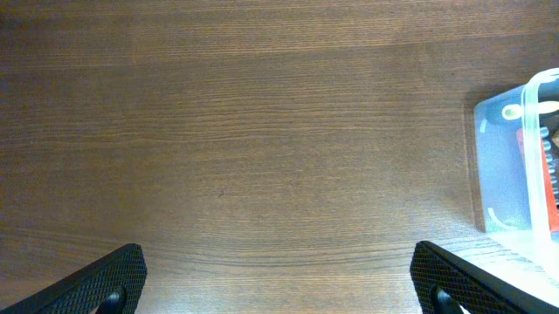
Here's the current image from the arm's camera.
Query: So is the spot at pixel (x=528, y=170) further from the camera than 500 mm, would you say? Return a boolean.
Result: False
Query: From this vantage point, how far off is the spot at pixel (x=414, y=185) in millimeters? Answer in a sentence.
Result: From where the picture was taken, the spot at pixel (x=414, y=185) is about 343 mm away.
Query: Of the two, the spot at pixel (x=530, y=171) and the spot at pixel (x=440, y=42), which is closest to the camera? Answer in a sentence.
Result: Between the spot at pixel (x=530, y=171) and the spot at pixel (x=440, y=42), the one that comes first in depth is the spot at pixel (x=530, y=171).
Query: What's the z-distance of the spot at pixel (x=26, y=62) from the camera in millimeters? Answer in a sentence.
Result: From the lens, the spot at pixel (x=26, y=62) is about 373 mm away.
Query: I want to know how far the spot at pixel (x=190, y=72) is from the camera. (in millimeters) Answer in a sentence.
Result: The estimated depth of the spot at pixel (x=190, y=72) from the camera is 360 mm.
